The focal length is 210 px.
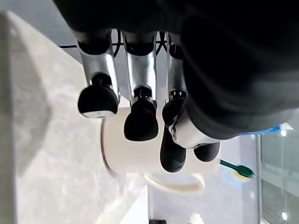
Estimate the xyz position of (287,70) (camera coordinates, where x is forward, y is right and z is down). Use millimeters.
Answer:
(51, 34, -11)

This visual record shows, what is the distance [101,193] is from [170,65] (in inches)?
6.50

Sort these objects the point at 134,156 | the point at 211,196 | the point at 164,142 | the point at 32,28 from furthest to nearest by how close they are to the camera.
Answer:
the point at 211,196
the point at 134,156
the point at 32,28
the point at 164,142

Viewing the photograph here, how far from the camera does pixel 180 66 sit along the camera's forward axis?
13.1 centimetres

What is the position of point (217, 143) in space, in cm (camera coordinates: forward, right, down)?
(11.6, 3.9, 1.8)

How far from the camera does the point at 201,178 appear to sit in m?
0.250

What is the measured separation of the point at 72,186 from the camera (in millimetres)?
171

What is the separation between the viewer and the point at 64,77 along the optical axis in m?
0.175

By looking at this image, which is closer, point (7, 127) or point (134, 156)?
point (7, 127)

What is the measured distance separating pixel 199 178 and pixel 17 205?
190mm

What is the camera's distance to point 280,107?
0.196ft

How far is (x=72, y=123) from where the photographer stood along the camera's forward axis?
179 millimetres

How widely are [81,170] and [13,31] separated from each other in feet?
0.362

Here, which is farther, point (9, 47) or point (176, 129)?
point (9, 47)

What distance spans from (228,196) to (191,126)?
587 millimetres

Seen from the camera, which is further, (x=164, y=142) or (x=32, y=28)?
(x=32, y=28)

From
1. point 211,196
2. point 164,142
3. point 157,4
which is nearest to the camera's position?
point 157,4

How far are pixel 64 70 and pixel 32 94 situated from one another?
42mm

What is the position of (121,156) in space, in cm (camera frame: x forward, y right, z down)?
(24.6, -3.3, 5.2)

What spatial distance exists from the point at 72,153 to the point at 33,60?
71 mm

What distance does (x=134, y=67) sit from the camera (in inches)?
6.21

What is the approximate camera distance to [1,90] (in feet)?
0.422

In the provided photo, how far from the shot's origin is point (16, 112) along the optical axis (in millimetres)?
127
